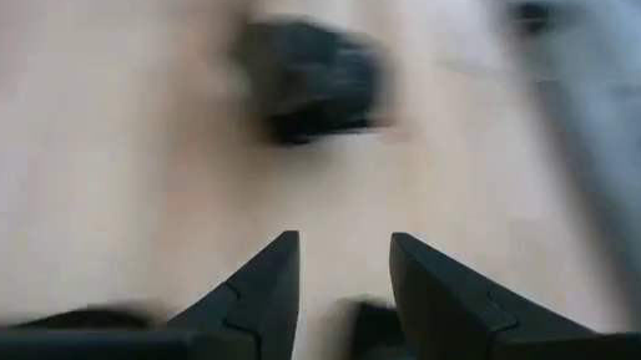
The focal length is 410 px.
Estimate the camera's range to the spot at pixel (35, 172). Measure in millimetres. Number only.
213

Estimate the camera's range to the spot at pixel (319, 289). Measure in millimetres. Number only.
253

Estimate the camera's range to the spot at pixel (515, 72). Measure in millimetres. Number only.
480

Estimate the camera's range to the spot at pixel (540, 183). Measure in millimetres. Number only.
402

